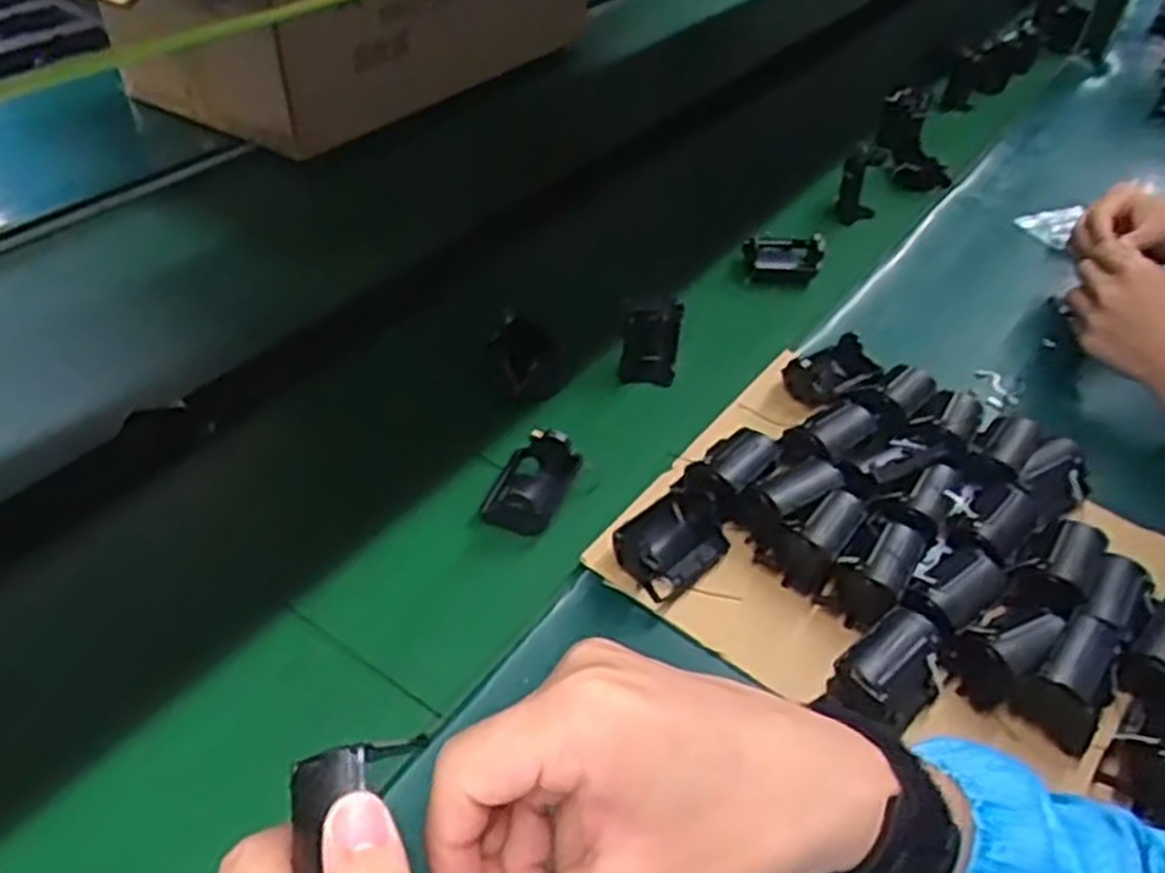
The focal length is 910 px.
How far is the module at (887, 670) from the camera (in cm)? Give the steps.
Opposite edges: (918, 612), (867, 719)
Real size ~ 7.0 cm
Size in the image = sqrt((918 - 867)**2 + (719 - 612)**2) = 119 px
Depth = focal length * real size / size in the image = 910 * 7.0 / 119 = 53.5 cm
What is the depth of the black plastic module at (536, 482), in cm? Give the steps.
Opposite edges: (563, 433), (506, 530)
Real size ~ 8.0 cm
Size in the image = sqrt((563 - 506)**2 + (530 - 433)**2) = 113 px
Depth = focal length * real size / size in the image = 910 * 8.0 / 113 = 64.4 cm
